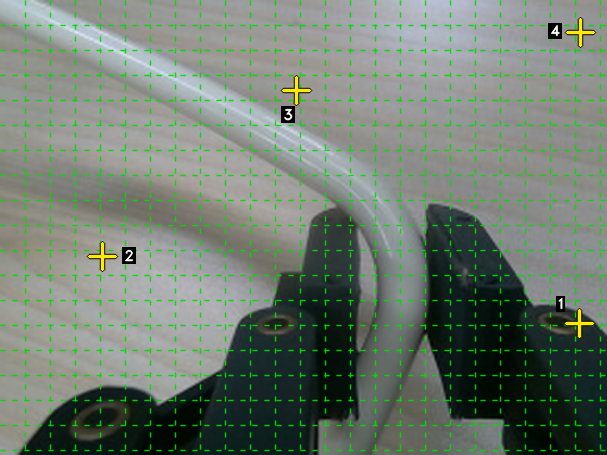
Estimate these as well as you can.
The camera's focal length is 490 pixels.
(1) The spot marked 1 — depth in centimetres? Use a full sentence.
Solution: The spot marked 1 lies at roughly 6.8 cm from the camera.
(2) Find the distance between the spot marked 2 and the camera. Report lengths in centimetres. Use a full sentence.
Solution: The spot marked 2 lies at roughly 16.5 cm from the camera.
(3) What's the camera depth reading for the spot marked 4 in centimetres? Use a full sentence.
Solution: The camera's distance to the spot marked 4 comes out to 17.6 cm.
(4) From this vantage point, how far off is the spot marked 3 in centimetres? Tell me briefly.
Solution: The spot marked 3 sits 18.3 cm from the camera.
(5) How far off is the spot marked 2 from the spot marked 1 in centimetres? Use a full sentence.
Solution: Measured in 3D, the distance from the spot marked 1 to the spot marked 2 is 14.4 cm.
